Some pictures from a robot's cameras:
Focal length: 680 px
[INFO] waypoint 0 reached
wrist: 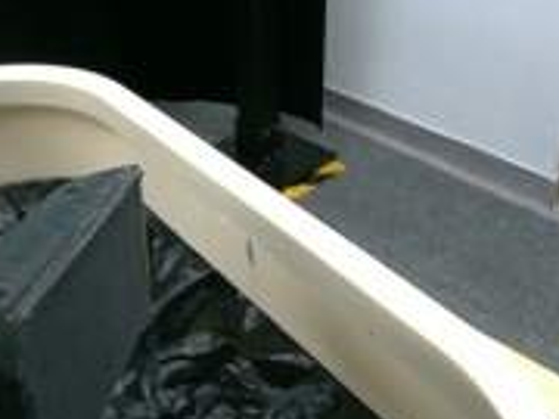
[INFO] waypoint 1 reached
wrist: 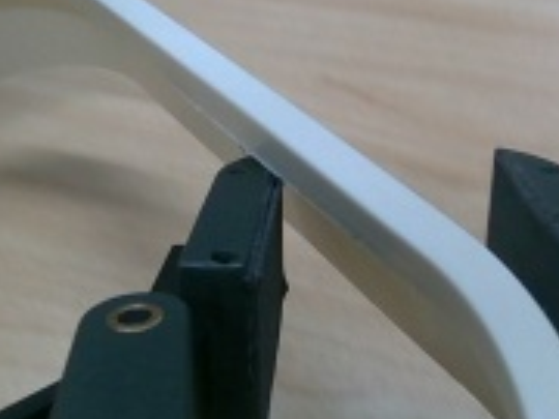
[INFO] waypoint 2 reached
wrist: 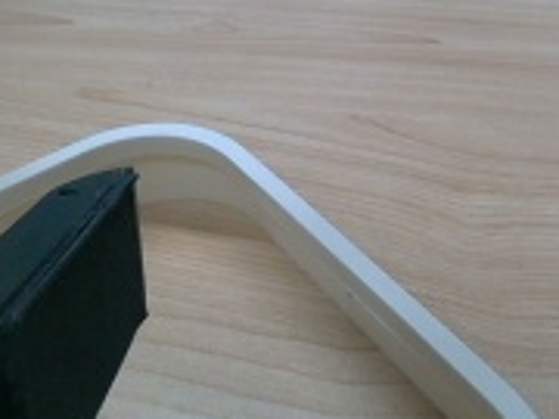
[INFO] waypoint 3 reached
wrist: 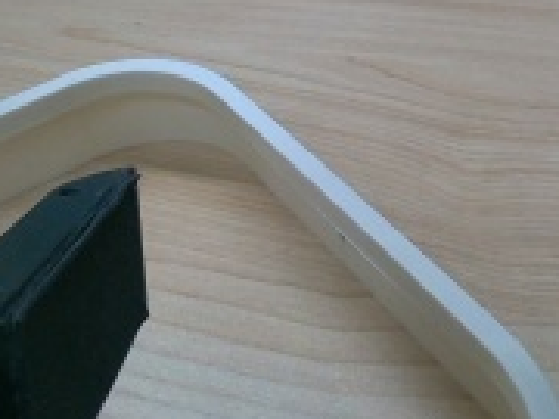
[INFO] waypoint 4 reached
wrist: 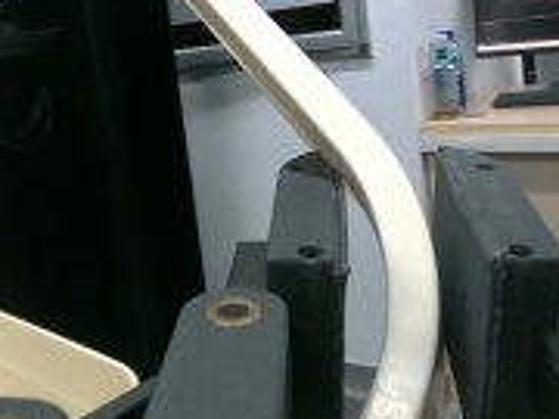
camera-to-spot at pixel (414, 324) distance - 0.3 feet.
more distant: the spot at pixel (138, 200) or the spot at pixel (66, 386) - The spot at pixel (138, 200).
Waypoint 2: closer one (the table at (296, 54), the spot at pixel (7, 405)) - The spot at pixel (7, 405).
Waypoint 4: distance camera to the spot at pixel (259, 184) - 6.2 feet.
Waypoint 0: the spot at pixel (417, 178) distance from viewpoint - 5.7 feet.
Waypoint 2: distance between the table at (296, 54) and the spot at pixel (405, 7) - 0.2 feet.
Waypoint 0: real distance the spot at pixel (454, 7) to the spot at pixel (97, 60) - 2.8 feet.
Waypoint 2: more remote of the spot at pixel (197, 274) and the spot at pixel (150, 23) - The spot at pixel (150, 23).
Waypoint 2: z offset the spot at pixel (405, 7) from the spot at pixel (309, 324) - 0.4 feet.
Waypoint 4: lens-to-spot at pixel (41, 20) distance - 5.3 feet.
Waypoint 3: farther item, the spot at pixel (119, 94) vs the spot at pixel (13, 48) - The spot at pixel (13, 48).
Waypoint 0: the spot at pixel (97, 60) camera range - 5.2 feet.
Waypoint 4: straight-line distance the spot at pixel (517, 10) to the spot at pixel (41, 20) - 3.9 feet.
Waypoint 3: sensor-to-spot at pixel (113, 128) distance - 0.7 feet.
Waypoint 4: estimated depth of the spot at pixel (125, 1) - 5.3 feet.
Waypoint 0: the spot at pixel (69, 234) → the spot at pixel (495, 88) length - 5.4 feet.
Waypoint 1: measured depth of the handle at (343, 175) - 0.3 feet.
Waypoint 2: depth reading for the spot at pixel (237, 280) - 0.7 feet.
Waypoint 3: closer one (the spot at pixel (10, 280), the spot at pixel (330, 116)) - The spot at pixel (10, 280).
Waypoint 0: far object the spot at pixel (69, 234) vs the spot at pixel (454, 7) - The spot at pixel (454, 7).
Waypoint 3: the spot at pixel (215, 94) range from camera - 0.6 feet.
